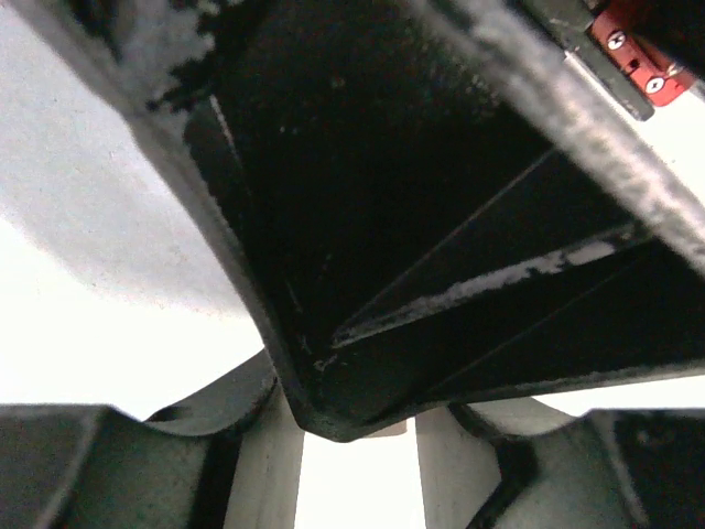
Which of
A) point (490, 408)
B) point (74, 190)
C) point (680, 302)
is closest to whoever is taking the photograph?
point (680, 302)

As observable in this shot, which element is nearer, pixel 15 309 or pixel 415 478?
pixel 15 309

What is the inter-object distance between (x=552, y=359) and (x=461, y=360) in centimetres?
1.5

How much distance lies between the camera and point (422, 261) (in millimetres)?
60

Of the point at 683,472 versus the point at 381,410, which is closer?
the point at 683,472

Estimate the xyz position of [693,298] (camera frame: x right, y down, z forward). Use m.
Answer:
(0.038, 0.004, 0.050)

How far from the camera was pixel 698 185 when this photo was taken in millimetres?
140

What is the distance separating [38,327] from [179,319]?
0.046 meters

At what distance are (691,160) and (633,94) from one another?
0.295ft

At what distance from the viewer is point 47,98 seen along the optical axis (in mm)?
132

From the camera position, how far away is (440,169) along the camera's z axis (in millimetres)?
52

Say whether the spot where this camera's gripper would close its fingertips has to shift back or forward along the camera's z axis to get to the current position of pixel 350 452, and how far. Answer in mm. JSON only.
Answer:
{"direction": "forward", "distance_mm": 24}

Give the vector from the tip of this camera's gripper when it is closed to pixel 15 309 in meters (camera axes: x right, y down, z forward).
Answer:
(-0.110, -0.004, 0.004)

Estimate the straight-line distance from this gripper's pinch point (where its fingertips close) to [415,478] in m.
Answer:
0.073

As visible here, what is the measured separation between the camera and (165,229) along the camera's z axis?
0.145m

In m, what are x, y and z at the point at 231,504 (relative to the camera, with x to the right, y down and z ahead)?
(-0.015, 0.031, 0.061)

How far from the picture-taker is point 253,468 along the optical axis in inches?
2.76

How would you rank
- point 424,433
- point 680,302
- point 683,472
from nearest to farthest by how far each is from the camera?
1. point 683,472
2. point 680,302
3. point 424,433

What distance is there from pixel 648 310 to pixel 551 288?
0.039 ft

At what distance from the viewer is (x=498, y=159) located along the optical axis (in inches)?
2.00

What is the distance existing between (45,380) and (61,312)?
0.090ft

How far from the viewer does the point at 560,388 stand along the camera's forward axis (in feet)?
0.203

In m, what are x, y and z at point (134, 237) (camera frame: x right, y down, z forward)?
(-0.066, -0.008, 0.146)

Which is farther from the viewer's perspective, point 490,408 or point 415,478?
point 415,478

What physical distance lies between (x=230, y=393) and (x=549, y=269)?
0.061 metres

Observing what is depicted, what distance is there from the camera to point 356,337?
0.228 ft

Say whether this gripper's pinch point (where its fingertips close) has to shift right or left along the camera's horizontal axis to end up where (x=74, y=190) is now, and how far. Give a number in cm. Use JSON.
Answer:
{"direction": "left", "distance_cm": 8.4}
